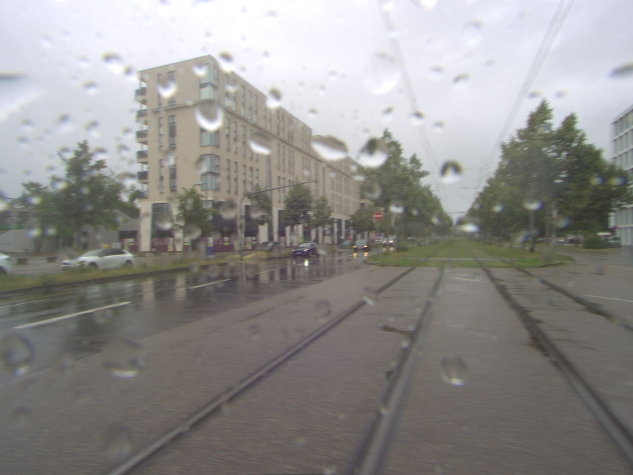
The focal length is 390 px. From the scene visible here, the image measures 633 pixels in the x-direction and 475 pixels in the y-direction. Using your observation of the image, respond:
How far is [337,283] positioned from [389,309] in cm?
523

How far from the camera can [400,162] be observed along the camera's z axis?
38.6 meters

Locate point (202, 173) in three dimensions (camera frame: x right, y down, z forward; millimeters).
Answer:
(-15562, -8349, 52117)

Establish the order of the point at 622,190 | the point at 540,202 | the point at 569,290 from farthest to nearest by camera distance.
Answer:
the point at 622,190
the point at 540,202
the point at 569,290

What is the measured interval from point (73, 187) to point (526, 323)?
18.0 meters

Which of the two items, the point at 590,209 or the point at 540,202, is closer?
the point at 540,202

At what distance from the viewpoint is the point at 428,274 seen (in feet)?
51.5

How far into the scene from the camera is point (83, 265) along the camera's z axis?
60.0 feet

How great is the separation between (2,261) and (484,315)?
19616mm

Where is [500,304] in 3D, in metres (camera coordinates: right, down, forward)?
(4.03, 1.41, 8.77)

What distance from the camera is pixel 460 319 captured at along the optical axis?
7.20 metres

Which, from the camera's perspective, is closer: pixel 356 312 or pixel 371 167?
pixel 356 312

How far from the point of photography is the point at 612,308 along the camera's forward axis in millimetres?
8273

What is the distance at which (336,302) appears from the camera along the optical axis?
9046mm

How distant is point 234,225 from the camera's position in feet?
186

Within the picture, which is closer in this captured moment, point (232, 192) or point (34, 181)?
point (232, 192)

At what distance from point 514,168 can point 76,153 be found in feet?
91.9

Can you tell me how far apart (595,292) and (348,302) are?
6924 mm

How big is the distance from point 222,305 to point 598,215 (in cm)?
5867

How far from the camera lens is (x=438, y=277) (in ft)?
48.5

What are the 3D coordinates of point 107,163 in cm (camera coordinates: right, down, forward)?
(-1059, -357, 1906)

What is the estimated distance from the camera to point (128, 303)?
9751 mm

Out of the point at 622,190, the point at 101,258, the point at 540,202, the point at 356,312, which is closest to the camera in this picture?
the point at 356,312
